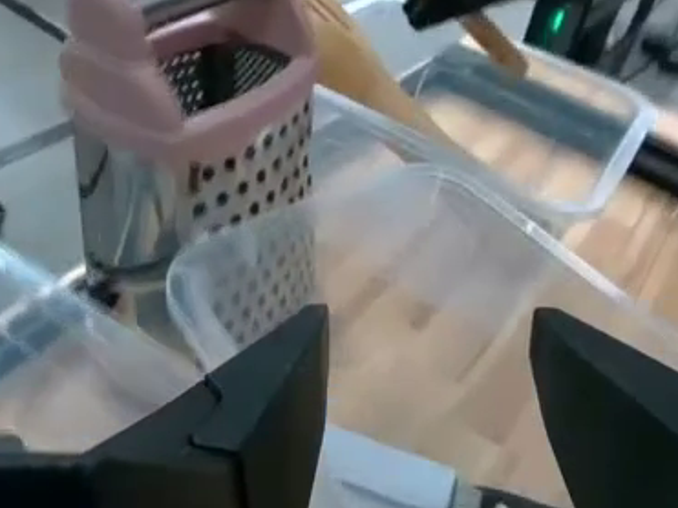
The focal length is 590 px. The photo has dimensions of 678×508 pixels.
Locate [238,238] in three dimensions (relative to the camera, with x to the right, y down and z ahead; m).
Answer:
(-0.047, -0.008, 0.284)

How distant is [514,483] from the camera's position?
37.1 cm

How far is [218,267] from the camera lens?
0.918 ft

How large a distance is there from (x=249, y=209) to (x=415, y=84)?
470 mm

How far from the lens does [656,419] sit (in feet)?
0.208

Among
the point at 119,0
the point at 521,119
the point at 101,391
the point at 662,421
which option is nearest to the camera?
the point at 662,421

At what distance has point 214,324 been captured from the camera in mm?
251

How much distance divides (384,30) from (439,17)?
151mm

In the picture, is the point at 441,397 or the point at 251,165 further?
the point at 441,397

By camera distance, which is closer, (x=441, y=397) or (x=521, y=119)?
(x=441, y=397)

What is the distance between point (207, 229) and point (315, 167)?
0.442 feet

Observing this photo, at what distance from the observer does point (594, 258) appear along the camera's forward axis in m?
0.531

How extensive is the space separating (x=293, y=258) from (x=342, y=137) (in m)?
0.085

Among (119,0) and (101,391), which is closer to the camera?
(119,0)

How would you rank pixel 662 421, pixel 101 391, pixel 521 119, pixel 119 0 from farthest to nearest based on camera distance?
1. pixel 521 119
2. pixel 101 391
3. pixel 119 0
4. pixel 662 421

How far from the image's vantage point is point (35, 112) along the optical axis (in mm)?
2070

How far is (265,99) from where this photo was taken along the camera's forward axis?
274 millimetres

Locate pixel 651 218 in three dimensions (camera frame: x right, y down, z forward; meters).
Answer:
(0.321, -0.036, 0.585)

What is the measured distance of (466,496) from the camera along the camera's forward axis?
30.6cm

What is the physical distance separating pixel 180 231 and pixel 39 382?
183mm

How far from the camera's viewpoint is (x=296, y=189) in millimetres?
339

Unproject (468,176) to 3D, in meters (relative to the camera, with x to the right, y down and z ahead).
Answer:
(0.077, -0.046, 0.346)

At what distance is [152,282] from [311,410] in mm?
231
